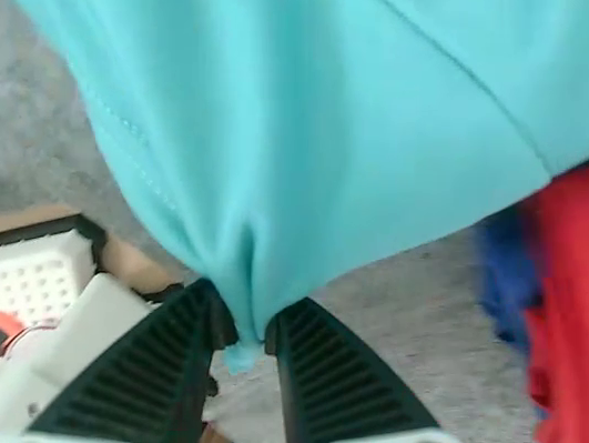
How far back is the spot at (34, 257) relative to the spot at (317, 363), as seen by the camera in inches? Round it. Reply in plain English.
5 inches more distance.
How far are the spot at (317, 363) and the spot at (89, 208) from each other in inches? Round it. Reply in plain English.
Just about 6 inches.
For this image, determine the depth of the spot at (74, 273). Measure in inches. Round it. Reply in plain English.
The camera is 9 inches from the spot at (74, 273).
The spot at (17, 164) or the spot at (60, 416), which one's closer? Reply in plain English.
The spot at (60, 416) is closest.
